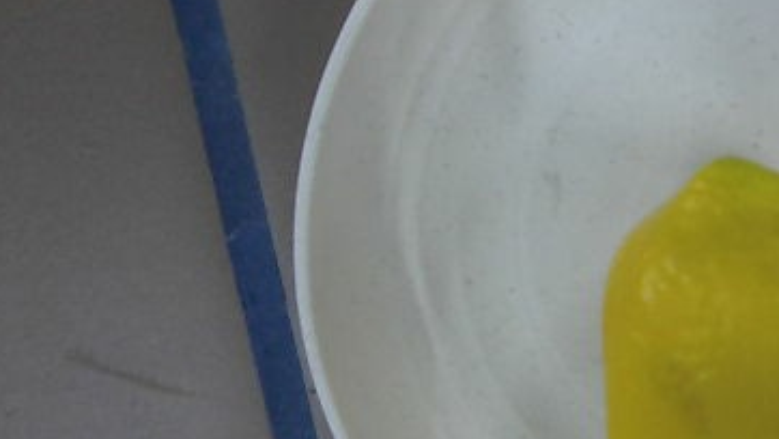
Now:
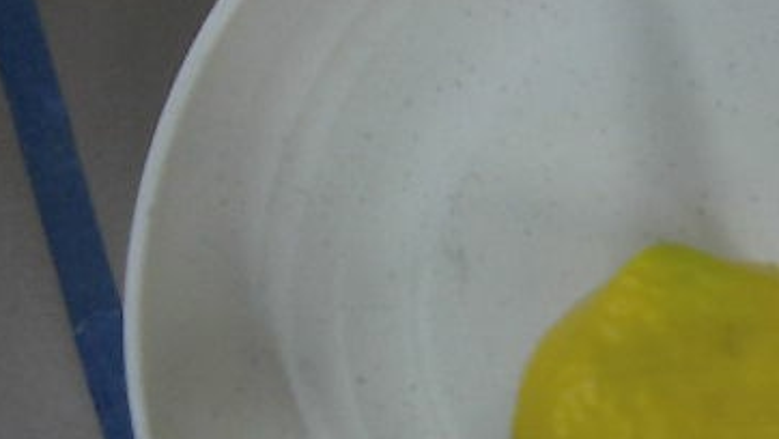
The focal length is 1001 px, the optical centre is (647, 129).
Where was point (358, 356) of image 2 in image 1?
[468, 261]
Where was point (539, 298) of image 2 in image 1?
[619, 216]
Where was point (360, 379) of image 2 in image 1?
[469, 281]
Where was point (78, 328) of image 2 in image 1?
[230, 235]
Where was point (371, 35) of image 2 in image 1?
out of view
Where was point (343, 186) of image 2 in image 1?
[462, 118]
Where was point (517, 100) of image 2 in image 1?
[607, 50]
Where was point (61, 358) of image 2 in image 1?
[214, 260]
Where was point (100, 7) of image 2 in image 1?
out of view
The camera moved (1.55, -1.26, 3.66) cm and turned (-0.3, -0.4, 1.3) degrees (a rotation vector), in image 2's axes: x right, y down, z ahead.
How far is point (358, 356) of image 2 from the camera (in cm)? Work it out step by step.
Same point in image 1: (468, 261)
Lens distortion: small
With the camera's turn undone = (468, 261) rotated by (0.3, 0.4, -1.3) degrees = (478, 259)
Shift in x = 478 - 358 = 120 px
Pixels from centre = 478 - 647 = -169 px
Depth = (focal length × move right - pixels from centre × move ahead) / shift = (1001 × 1.55 - (-169) × 3.66) / 120 = (1551.55 - (-618.54)) / 120 = 2170.09 / 120 = 18.1 cm
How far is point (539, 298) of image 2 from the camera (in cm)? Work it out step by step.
Same point in image 1: (619, 216)
Lens distortion: small
With the camera's turn undone = (619, 216) rotated by (0.3, 0.4, -1.3) degrees = (628, 211)
Shift in x = 628 - 539 = 89 px
Pixels from centre = 628 - 647 = -19 px
Depth = (focal length × move right - pixels from centre × move ahead) / shift = (1001 × 1.55 - (-19) × 3.66) / 89 = (1551.55 - (-69.54)) / 89 = 1621.09 / 89 = 18.2 cm
